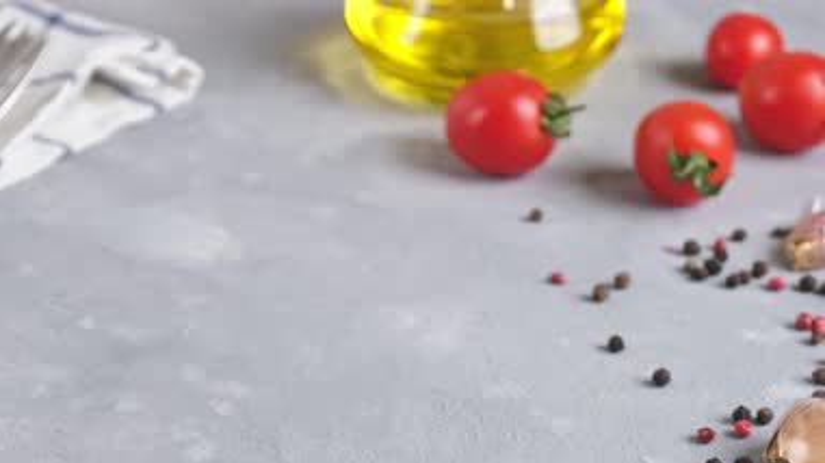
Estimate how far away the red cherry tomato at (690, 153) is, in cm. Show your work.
Edges: (684, 99), (684, 206)
Physical size ≈ 3.2 cm
Size in pixels = 206 - 99 = 107 px
Focal length ≈ 3050 px
Depth = focal length × physical size / size in pixels = 3050 × 3.2 / 107 = 91.2 cm
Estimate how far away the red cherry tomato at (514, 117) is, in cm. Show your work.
Edges: (453, 94), (553, 151)
Physical size ≈ 3.5 cm
Size in pixels = √((553 - 453)² + (151 - 94)²) = 115 px
Depth = focal length × physical size / size in pixels = 3050 × 3.5 / 115 = 92.8 cm
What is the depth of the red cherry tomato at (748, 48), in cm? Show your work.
Edges: (707, 75), (773, 22)
Physical size ≈ 2.7 cm
Size in pixels = √((773 - 707)² + (75 - 22)²) = 85 px
Depth = focal length × physical size / size in pixels = 3050 × 2.7 / 85 = 96.9 cm
